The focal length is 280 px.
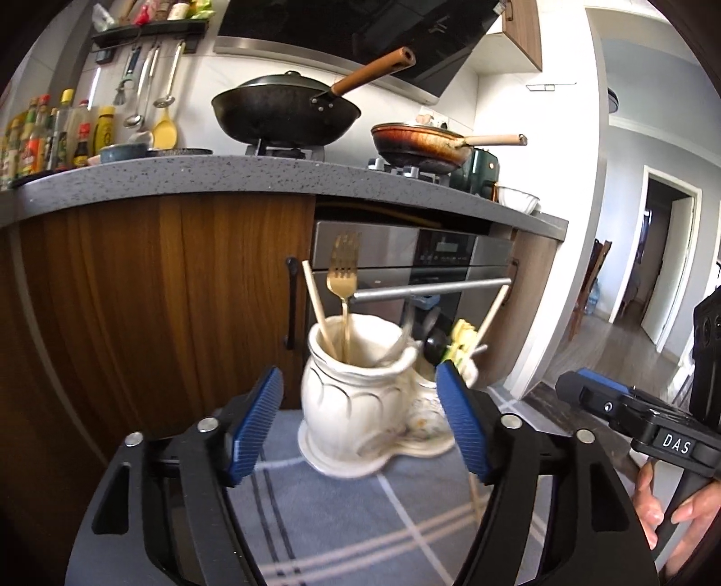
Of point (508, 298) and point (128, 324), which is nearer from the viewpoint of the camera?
point (128, 324)

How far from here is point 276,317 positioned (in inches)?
16.25

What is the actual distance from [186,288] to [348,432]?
0.279m

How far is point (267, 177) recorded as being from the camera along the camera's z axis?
29.6 centimetres

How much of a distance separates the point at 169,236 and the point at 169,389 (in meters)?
0.246

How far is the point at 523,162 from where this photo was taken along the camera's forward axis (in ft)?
3.198

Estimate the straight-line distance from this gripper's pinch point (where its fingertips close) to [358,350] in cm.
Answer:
12.0

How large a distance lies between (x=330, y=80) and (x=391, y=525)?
114.1 cm

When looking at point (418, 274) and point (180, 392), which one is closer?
point (180, 392)

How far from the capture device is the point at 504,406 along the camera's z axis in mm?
1069

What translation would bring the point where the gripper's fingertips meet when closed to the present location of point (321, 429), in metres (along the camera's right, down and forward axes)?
(-0.032, 0.075, 0.080)

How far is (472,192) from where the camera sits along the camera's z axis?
3.502 ft

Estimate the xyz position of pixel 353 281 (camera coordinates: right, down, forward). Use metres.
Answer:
(-0.007, -0.015, 0.251)

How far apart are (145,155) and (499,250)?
892 mm

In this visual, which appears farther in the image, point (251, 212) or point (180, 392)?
point (180, 392)

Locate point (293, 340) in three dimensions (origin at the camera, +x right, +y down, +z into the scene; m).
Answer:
(-0.107, 0.068, 0.432)

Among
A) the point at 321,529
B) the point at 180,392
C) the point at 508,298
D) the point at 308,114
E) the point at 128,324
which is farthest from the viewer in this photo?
the point at 508,298

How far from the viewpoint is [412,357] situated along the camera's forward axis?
0.206 m

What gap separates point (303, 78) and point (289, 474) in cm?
65.9

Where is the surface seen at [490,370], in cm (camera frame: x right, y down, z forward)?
(50.7, 28.5, 97.8)

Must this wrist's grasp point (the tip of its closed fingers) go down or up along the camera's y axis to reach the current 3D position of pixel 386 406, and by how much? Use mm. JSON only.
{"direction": "down", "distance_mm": 48}

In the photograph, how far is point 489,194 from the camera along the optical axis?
1.063 meters

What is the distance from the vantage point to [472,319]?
72.9cm

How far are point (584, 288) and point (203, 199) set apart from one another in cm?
236.8

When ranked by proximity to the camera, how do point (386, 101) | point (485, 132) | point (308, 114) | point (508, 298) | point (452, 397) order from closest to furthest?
point (452, 397), point (308, 114), point (508, 298), point (386, 101), point (485, 132)

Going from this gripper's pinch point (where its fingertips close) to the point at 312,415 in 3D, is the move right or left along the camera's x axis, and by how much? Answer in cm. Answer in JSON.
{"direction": "left", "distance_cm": 4.0}

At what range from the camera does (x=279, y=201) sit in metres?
0.344
